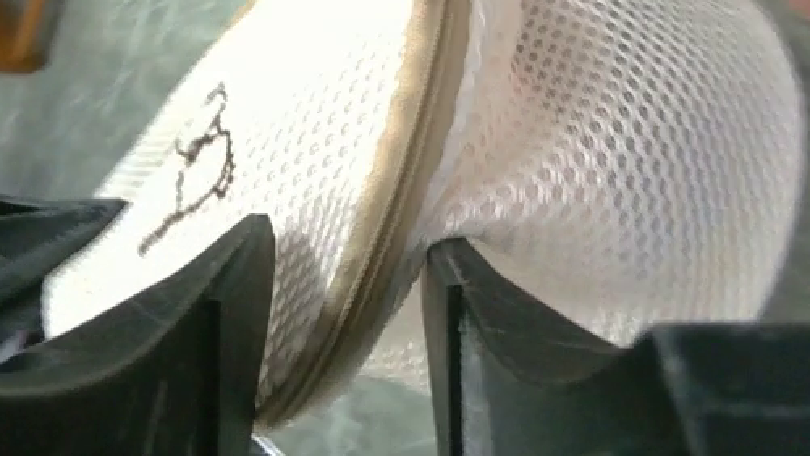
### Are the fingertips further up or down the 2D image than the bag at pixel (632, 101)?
The fingertips are further down in the 2D image.

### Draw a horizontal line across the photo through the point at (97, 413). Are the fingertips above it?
Yes.

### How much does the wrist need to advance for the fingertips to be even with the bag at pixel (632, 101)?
Looks like 2 centimetres.

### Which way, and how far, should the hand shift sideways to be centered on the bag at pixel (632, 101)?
About 6 centimetres right, I think.

